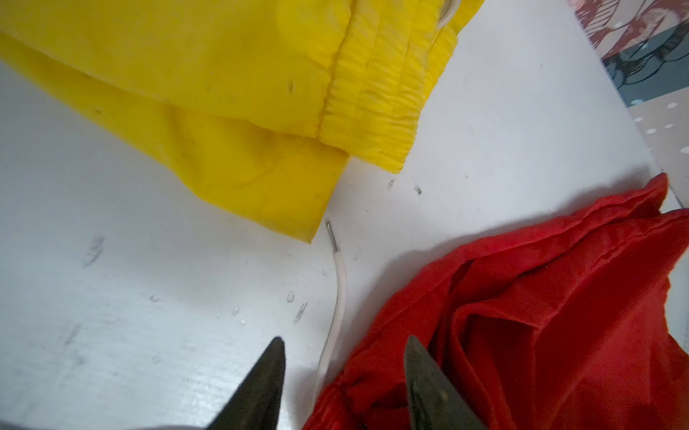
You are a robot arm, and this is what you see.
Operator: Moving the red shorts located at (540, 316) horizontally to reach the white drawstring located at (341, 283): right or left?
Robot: left
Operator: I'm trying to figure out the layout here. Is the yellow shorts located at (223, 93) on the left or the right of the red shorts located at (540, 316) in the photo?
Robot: left
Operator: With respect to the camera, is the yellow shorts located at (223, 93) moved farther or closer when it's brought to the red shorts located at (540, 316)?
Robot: farther
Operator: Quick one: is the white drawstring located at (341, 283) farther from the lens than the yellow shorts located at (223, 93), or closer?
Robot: farther
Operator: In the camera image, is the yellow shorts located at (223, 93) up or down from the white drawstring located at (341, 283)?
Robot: up
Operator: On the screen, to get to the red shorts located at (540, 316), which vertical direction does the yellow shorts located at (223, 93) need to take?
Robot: down
